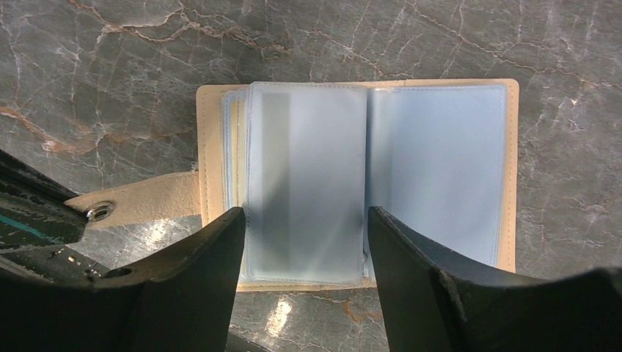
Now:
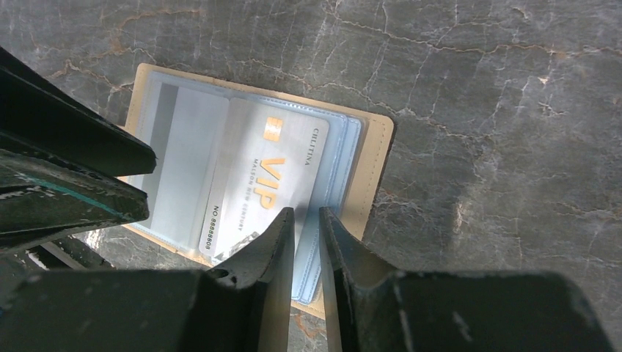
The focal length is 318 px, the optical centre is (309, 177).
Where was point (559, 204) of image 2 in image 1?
[572, 200]
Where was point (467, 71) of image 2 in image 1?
[521, 84]
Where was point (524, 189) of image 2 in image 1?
[551, 187]
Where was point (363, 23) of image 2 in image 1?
[440, 22]
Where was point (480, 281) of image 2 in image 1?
on the gripper
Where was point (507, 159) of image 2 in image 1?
[542, 162]
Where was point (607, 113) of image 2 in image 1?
[609, 133]
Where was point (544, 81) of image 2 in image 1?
[574, 103]
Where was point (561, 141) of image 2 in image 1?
[579, 151]
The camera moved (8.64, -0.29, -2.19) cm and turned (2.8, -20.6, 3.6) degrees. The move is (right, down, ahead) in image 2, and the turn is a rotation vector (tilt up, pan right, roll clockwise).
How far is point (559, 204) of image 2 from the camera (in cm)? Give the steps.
Match in image 1: (572, 200)
Lens distortion: small
Corrected for the turn = (572, 200) rotated by (-2.8, 20.6, -3.6) degrees = (869, 202)
Disparity in x = 869 − 559 = 310 px
Pixels from centre = 869 − 309 = 560 px
Depth = (focal length × move right − pixels from centre × move ahead) ÷ disparity = (318 × 8.64 − 560 × (-2.19)) ÷ 310 = (2747.52 − (-1226.4)) ÷ 310 = 3973.92 ÷ 310 = 12.8 cm
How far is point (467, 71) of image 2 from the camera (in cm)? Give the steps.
Match in image 1: (521, 84)
Lens distortion: small
Corrected for the turn = (521, 84) rotated by (-2.8, 20.6, -3.6) degrees = (734, 44)
Disparity in x = 734 − 467 = 267 px
Pixels from centre = 734 − 309 = 425 px
Depth = (focal length × move right − pixels from centre × move ahead) ÷ disparity = (318 × 8.64 − 425 × (-2.19)) ÷ 267 = (2747.52 − (-930.75)) ÷ 267 = 3678.27 ÷ 267 = 13.8 cm
